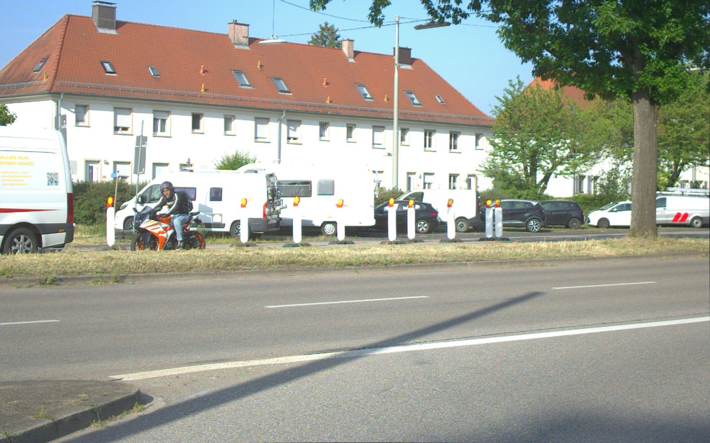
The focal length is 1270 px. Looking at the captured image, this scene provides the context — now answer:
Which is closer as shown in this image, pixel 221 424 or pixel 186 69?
pixel 221 424

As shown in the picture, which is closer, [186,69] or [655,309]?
[655,309]

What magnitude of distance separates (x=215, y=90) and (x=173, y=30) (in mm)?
5251

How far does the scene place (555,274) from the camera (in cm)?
2404

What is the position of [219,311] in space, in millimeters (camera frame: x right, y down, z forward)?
(-1628, 1157, 15547)

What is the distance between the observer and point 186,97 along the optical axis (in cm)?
6994

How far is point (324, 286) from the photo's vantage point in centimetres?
1989

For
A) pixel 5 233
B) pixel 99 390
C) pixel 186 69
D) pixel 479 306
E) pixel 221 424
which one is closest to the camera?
pixel 221 424

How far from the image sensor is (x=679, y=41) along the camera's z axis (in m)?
29.2

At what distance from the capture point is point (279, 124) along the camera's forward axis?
7508 centimetres

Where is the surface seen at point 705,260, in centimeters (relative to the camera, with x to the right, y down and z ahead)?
(822, 101, 2953)

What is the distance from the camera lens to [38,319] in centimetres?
1431

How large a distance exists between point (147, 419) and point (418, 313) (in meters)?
7.98

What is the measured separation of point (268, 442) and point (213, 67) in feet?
219

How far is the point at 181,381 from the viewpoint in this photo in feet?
33.0

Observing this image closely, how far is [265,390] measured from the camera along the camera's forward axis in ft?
31.8

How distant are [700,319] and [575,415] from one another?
773 cm

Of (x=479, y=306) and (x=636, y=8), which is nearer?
(x=479, y=306)

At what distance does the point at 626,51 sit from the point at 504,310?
49.0 ft

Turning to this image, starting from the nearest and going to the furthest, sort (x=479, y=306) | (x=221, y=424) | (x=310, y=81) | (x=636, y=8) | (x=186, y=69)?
(x=221, y=424)
(x=479, y=306)
(x=636, y=8)
(x=186, y=69)
(x=310, y=81)

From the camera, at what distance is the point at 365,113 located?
79414 millimetres

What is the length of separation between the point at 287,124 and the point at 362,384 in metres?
65.5

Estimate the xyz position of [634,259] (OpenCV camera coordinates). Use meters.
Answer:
(6.19, 0.93, 27.82)
